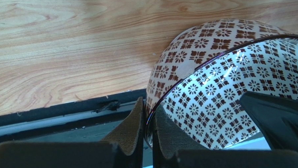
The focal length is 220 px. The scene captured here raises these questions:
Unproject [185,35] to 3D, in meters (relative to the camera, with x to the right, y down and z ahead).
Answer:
(0.023, -0.031, 0.138)

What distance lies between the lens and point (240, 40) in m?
0.102

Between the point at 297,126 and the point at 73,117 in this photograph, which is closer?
the point at 297,126

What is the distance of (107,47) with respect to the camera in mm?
155

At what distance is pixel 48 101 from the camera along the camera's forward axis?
0.587ft

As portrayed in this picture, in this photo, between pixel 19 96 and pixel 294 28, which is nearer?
pixel 19 96

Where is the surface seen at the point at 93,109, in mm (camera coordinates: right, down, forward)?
(-55, 25, 217)

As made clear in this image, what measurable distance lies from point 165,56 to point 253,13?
8.6cm

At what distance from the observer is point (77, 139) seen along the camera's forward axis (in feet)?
0.743

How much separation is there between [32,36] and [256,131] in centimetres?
18.0

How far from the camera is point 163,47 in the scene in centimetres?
16.7

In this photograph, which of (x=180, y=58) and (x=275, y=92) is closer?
(x=180, y=58)

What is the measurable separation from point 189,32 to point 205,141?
0.088m

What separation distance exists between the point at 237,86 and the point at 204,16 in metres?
0.063

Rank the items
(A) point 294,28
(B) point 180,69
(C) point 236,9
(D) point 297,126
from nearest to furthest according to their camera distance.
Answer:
(B) point 180,69, (D) point 297,126, (C) point 236,9, (A) point 294,28

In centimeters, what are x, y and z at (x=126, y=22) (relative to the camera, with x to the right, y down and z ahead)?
(-1.5, -4.1, 14.4)

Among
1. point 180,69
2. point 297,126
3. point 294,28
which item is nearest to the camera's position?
point 180,69

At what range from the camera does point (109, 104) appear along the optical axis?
0.219 metres

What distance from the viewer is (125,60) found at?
0.550ft

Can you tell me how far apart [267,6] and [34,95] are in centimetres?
19.5

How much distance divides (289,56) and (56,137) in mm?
212

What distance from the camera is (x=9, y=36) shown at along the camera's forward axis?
0.131 meters

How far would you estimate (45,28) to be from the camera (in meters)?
0.133
